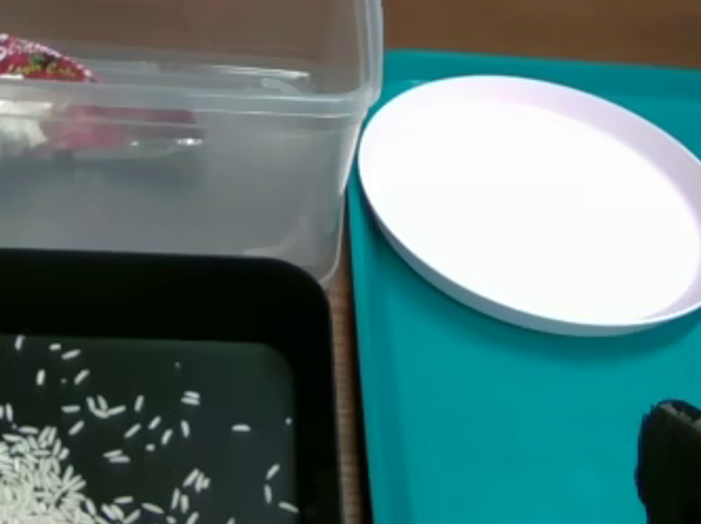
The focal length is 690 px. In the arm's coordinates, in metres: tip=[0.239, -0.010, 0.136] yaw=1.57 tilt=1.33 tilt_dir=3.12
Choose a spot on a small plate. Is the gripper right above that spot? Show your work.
Small plate: at (550, 207)
Going straight down, the gripper lands: below the image
Error right in the image ≈ 0.134 m
Error up in the image ≈ 0.212 m
Image right, in the arm's axes = (cos(yaw), sin(yaw)) = (cos(1.57), sin(1.57)) = (0.001, 1.000)
Image up, in the arm's axes = (-sin(yaw), cos(yaw)) = (-1.000, 0.001)
Move = error right · image right + error up · image up = 0.134 · (0.001, 1.000) + 0.212 · (-1.000, 0.001) = (-0.212, 0.134) m
Target = tip + move = (0.239, -0.010) + (-0.212, 0.134) = (0.027, 0.124) m
Distance to move = √((-0.212)² + 0.134²) = 0.251 m
Lined up (within 0.02 m)? 0.251 ≥ 0.02, so no
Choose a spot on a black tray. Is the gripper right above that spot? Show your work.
Black tray: at (179, 323)
Going straight down, the gripper lands: below the image
Error right in the image ≈ -0.041 m
Error up in the image ≈ 0.120 m
Image right, in the arm's axes = (cos(yaw), sin(yaw)) = (cos(1.57), sin(1.57)) = (0.001, 1.000)
Image up, in the arm's axes = (-sin(yaw), cos(yaw)) = (-1.000, 0.001)
Move = error right · image right + error up · image up = -0.041 · (0.001, 1.000) + 0.120 · (-1.000, 0.001) = (-0.120, -0.041) m
Target = tip + move = (0.239, -0.010) + (-0.120, -0.041) = (0.119, -0.051) m
Distance to move = √((-0.120)² + (-0.041)²) = 0.127 m
Lined up (within 0.02 m)? 0.127 ≥ 0.02, so no
